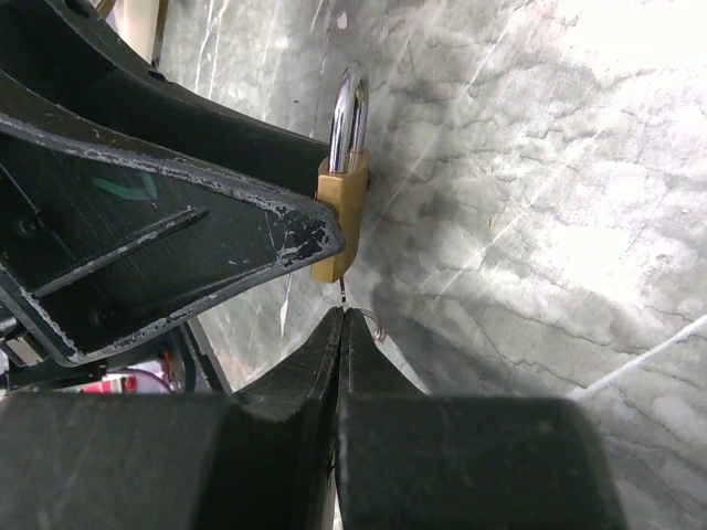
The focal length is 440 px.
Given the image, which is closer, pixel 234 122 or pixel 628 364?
pixel 628 364

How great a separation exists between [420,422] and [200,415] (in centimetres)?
1.7

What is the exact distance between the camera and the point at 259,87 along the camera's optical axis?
8.59 inches

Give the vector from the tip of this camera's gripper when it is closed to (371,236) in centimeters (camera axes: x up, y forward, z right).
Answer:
(2.8, 0.6, 0.9)

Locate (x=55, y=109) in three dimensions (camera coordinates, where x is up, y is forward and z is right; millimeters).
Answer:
(37, 105, -75)

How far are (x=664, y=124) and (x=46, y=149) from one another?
137 millimetres

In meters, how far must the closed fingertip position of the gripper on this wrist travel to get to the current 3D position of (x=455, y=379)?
0.042

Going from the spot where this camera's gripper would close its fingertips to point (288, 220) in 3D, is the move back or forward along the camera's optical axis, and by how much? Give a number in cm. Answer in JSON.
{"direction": "back", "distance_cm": 3.9}

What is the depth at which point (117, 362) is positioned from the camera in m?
0.441

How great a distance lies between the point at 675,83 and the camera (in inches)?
2.96

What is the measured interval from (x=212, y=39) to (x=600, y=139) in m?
0.254

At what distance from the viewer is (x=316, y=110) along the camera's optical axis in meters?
0.175

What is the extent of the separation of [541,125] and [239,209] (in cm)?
7.5

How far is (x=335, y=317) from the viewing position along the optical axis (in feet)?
0.432

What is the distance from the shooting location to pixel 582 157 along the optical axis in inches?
3.54

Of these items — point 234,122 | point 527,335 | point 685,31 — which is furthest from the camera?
point 234,122

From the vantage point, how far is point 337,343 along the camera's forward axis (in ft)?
0.357

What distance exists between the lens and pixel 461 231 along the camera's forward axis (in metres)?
0.120

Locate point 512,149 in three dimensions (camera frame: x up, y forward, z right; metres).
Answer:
(0.027, 0.104, 0.036)

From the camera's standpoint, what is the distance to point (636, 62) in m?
0.080

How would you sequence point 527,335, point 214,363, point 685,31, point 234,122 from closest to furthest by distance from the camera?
1. point 685,31
2. point 527,335
3. point 234,122
4. point 214,363

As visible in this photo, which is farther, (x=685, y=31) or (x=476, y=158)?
(x=476, y=158)

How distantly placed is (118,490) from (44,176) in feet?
0.366

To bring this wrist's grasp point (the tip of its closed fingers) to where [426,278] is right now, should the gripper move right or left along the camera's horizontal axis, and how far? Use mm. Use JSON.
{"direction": "right", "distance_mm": 25}

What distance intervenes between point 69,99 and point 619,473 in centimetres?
18.7

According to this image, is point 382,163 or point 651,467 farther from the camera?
point 382,163

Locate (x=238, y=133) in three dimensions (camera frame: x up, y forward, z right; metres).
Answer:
(0.043, 0.142, -0.041)
